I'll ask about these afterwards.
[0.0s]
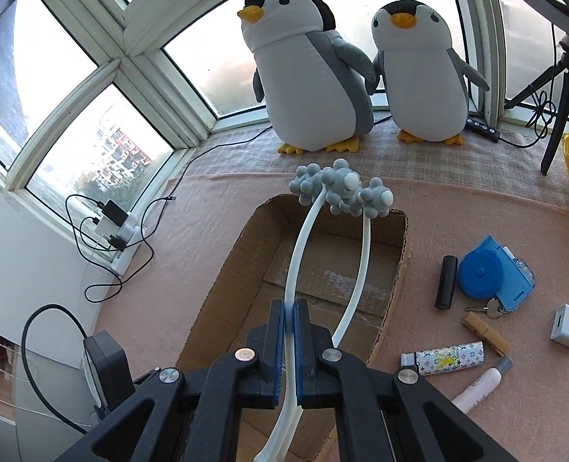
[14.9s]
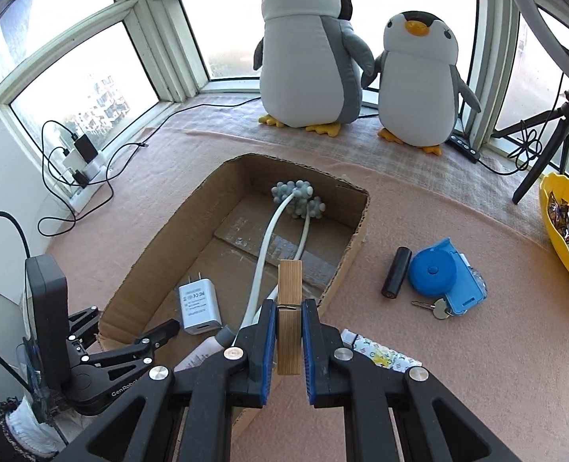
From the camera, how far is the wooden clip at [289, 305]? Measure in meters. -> 0.115 m
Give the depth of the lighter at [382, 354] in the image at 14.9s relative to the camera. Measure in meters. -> 0.177 m
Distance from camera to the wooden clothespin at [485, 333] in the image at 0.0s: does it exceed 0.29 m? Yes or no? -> no
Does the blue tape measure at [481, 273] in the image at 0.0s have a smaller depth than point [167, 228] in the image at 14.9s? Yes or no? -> yes
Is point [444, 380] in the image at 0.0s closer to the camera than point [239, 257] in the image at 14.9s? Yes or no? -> yes
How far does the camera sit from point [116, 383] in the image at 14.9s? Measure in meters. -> 0.121 m
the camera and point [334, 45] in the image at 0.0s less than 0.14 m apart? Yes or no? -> no
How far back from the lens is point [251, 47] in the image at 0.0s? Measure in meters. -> 0.292 m
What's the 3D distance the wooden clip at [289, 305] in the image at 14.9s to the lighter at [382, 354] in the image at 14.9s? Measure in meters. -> 0.123 m
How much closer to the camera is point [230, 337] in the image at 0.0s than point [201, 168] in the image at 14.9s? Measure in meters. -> 0.114 m
